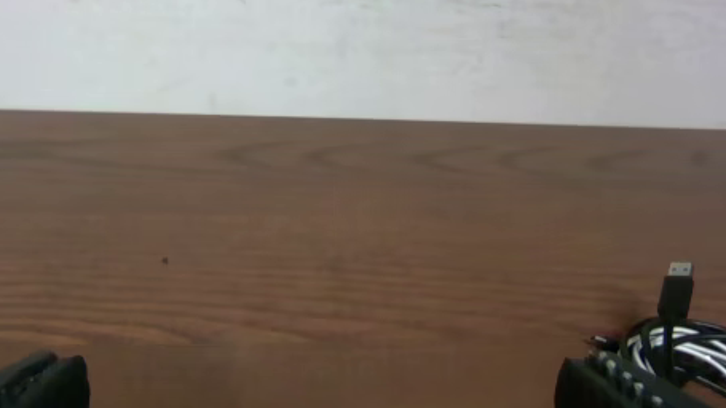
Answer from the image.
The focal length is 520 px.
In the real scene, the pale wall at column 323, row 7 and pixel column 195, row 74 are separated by 162 millimetres, point to point.
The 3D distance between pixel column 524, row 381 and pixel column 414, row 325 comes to 74 millimetres.
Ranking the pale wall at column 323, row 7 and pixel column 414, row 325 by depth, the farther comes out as the pale wall at column 323, row 7.
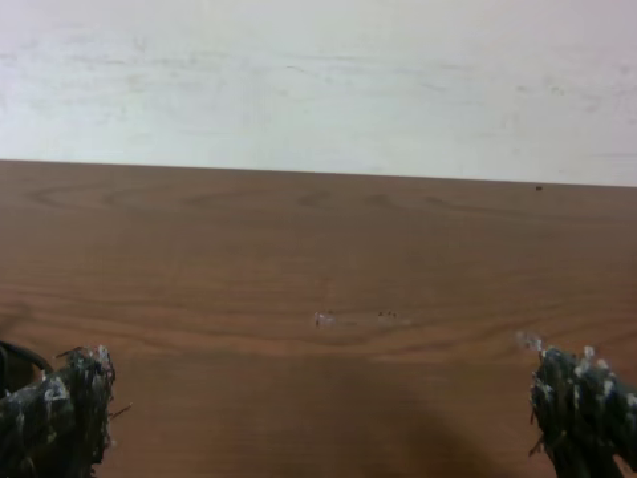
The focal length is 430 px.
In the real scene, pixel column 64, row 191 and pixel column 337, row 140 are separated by 358 millimetres, point to point.
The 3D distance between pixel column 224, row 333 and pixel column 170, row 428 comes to 87 millimetres.
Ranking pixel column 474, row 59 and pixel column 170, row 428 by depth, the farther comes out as pixel column 474, row 59.
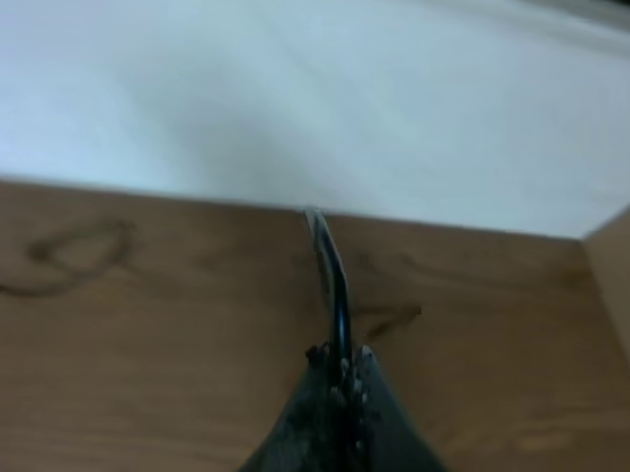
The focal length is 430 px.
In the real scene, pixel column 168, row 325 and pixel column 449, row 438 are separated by 383 millimetres, point to point.
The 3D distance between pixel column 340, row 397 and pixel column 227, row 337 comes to 488 millimetres.
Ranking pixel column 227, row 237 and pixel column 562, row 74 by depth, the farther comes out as pixel column 227, row 237.
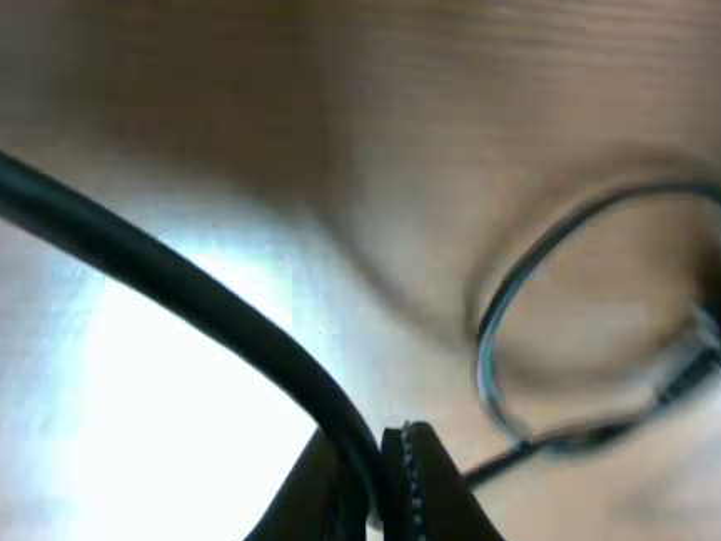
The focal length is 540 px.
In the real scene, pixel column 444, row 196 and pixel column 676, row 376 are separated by 125 millimetres, point to point.
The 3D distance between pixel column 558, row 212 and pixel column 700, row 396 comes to 112 millimetres.
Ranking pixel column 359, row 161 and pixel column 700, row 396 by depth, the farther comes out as pixel column 700, row 396.
